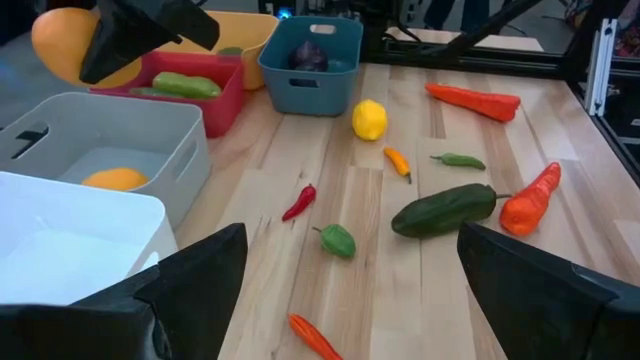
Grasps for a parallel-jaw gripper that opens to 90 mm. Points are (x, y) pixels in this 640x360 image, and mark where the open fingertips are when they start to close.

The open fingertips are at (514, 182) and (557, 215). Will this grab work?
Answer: Yes

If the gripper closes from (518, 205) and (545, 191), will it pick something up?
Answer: No

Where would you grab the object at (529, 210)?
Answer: [[517, 186], [554, 209]]

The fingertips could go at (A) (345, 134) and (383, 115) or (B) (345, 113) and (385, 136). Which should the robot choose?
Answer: A

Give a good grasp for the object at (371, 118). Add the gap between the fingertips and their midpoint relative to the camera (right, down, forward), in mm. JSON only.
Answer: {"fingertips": [[344, 124], [393, 130]], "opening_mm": 68, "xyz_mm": [64, -79, 457]}

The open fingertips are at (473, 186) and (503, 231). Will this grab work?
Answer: No

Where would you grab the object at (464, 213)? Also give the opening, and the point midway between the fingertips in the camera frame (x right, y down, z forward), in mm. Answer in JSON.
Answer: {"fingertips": [[419, 196], [457, 244]], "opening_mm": 70, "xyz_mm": [125, 39, 354]}

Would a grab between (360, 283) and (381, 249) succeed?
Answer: No

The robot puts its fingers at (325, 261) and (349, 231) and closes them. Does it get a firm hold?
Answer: Yes

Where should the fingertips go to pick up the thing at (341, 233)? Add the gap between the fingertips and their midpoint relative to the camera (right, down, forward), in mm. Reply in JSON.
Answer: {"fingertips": [[317, 270], [357, 224]], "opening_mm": 70, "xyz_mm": [15, 65, 332]}

